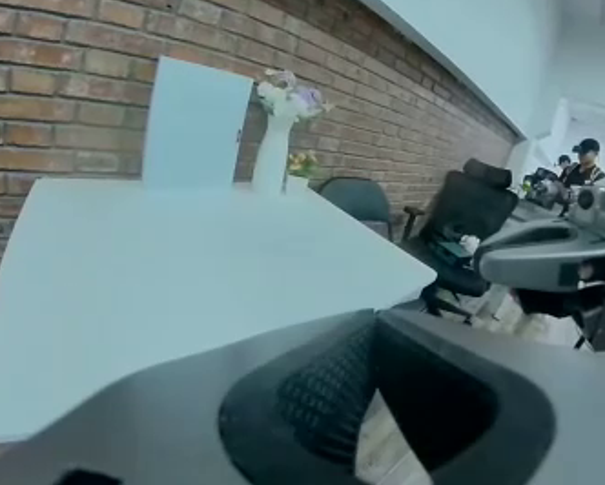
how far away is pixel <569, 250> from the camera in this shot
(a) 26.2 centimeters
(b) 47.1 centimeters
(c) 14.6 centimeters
c
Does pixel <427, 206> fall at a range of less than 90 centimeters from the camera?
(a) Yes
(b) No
b
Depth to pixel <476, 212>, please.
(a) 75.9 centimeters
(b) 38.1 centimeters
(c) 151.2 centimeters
c
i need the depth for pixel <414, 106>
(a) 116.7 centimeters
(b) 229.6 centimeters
a
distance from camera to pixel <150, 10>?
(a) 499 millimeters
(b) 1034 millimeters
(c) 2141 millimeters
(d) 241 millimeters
a
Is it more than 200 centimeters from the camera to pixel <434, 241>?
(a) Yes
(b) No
b
